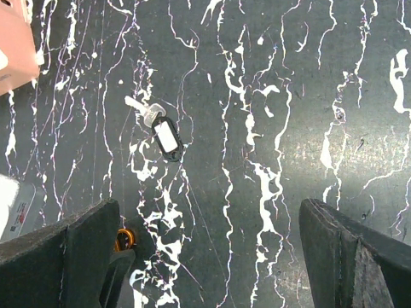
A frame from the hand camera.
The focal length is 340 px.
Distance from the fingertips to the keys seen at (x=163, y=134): 20.3 centimeters.
